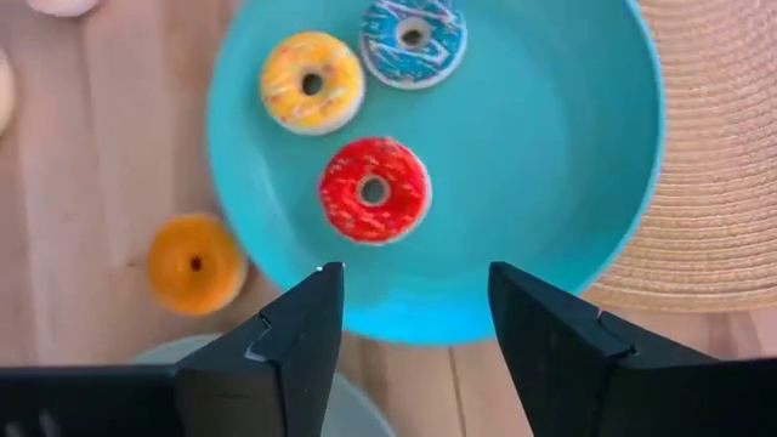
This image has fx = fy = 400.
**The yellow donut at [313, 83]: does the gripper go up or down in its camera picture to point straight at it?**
up

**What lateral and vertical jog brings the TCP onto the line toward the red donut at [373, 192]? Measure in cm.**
1.7 centimeters left; 0.2 centimeters up

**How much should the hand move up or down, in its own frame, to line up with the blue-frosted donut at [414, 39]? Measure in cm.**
6.9 centimeters up

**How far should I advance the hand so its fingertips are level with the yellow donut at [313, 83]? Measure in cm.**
10.1 centimeters

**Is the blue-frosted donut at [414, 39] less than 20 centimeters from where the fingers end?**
yes

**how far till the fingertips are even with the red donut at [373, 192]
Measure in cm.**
8.2 centimeters

